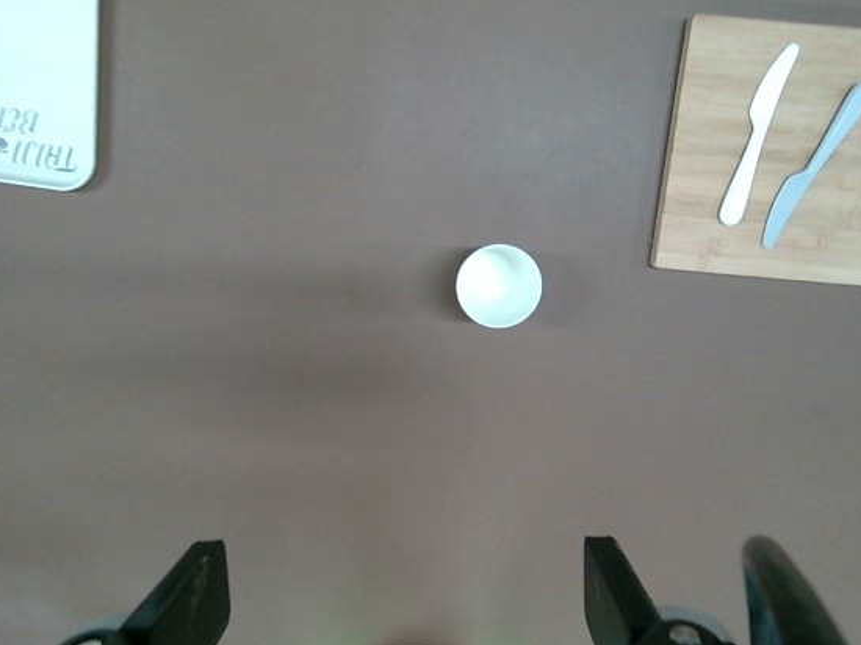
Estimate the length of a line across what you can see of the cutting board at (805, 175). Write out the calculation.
True span ≈ 24.1 cm
Opposite edges: (796, 280), (818, 25)
Span in the image = √((818 - 796)² + (280 - 25)²) = 256 px
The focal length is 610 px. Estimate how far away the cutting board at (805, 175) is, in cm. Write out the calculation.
Distance from the camera = focal length × true span / span in the image = 610 × 24.1 / 256 = 57.4 cm
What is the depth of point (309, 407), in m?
0.651
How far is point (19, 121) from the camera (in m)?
0.584
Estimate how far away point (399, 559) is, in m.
0.690
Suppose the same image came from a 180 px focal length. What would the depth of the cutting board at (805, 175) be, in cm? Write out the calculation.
Distance from the camera = focal length × true span / span in the image = 180 × 24.1 / 256 = 16.9 cm
